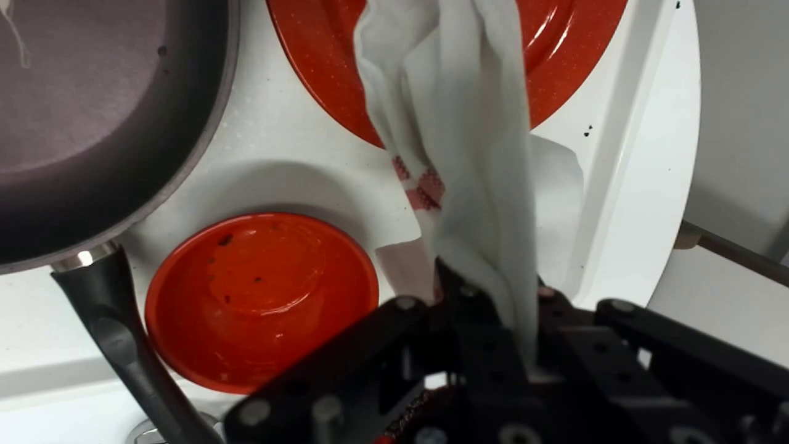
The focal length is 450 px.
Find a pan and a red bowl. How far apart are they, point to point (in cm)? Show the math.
Pan: pixel (119, 65), depth: about 27.1 cm
Red bowl: pixel (264, 285), depth: about 38.2 cm
Gap across the image: about 15.7 cm
Depth gap = 38.2 - 27.1 = 11.1 cm
Straight-line distance = sqrt(gap across the image^2 + depth gap^2) = sqrt(15.7^2 + 11.1^2) = 19.2 cm
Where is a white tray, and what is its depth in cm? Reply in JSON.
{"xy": [280, 143], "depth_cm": 33.3}
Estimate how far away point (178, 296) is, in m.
0.335
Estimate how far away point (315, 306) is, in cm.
39.7
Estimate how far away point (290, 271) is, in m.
0.383
